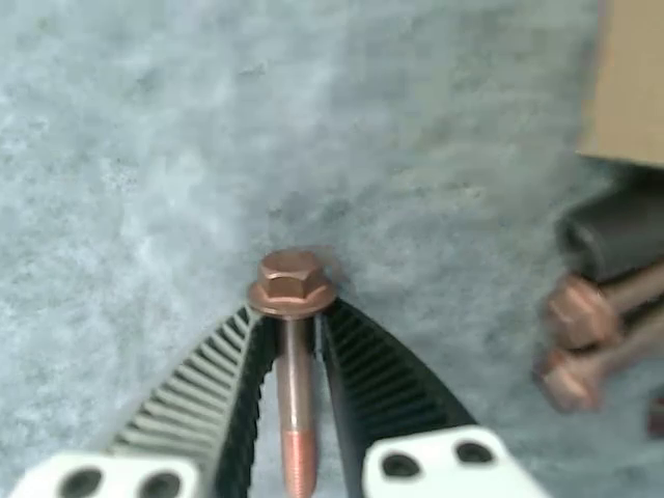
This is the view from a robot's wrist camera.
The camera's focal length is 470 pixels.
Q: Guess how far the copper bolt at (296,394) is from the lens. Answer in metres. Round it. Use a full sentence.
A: The copper bolt at (296,394) lies at roughly 0.12 m from the camera.
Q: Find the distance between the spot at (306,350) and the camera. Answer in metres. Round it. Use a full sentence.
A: The depth of the spot at (306,350) is 0.12 m.
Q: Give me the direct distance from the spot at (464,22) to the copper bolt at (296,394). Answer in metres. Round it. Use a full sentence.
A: The actual distance between the spot at (464,22) and the copper bolt at (296,394) is close to 0.10 m.
